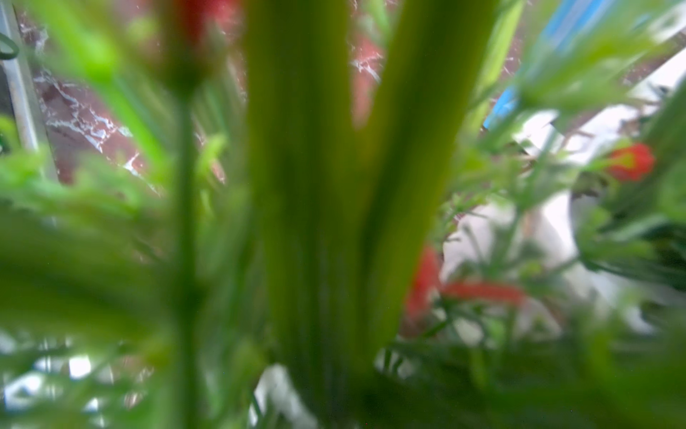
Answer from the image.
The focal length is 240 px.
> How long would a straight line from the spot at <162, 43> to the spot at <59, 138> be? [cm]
19.0
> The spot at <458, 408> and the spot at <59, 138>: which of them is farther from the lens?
spot at <59, 138>
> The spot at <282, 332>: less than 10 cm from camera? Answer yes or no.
Yes
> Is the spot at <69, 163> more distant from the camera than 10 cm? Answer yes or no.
Yes
